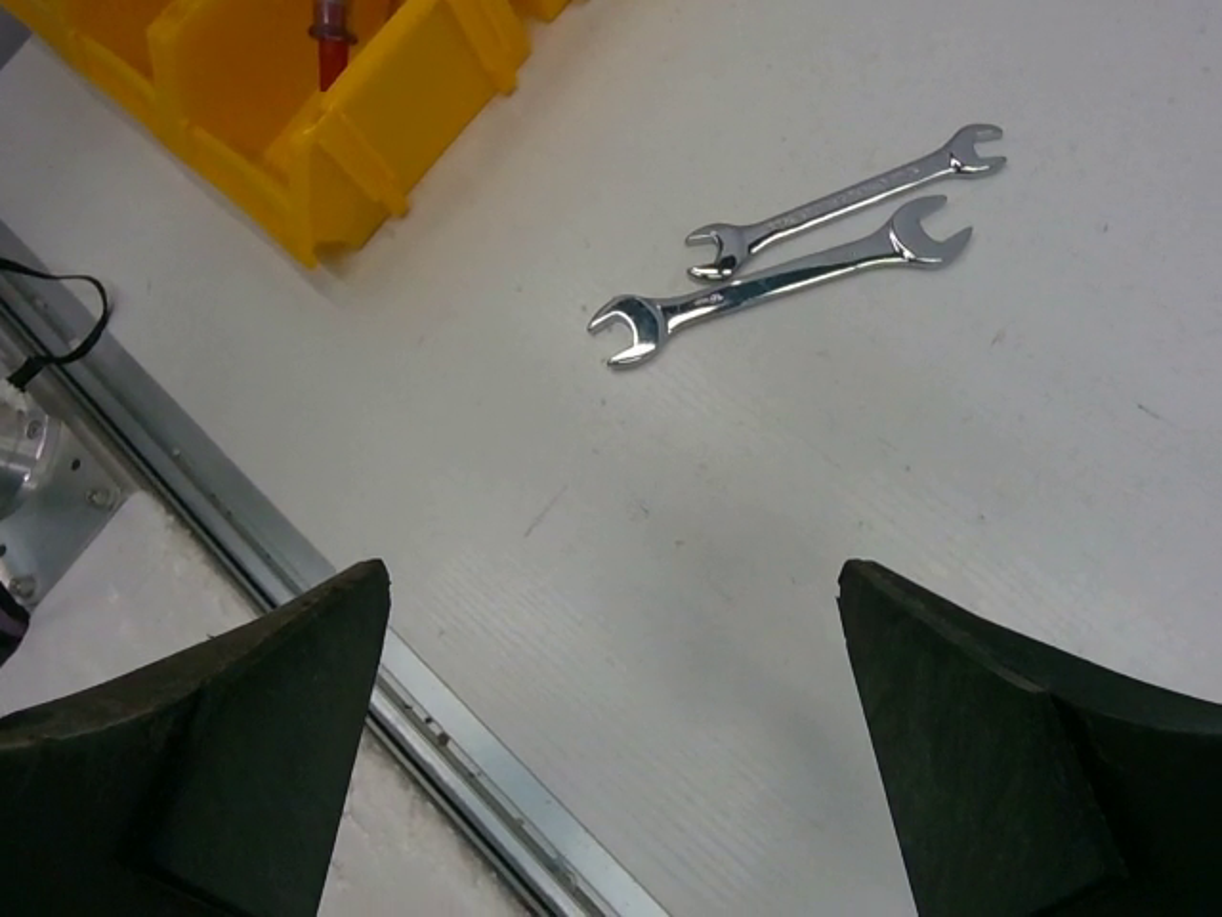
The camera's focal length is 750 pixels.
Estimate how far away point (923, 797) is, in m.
0.11
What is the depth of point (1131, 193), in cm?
31.2
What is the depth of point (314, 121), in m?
0.33
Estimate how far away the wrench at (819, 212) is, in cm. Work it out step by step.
Actual size ≈ 12.2 cm
Endpoints: (718, 251), (977, 152)
Apparent size = √((977 - 718)² + (251 - 152)²) = 277 px
Depth = focal length × actual size / apparent size = 750 × 12.2 / 277 = 33.0 cm
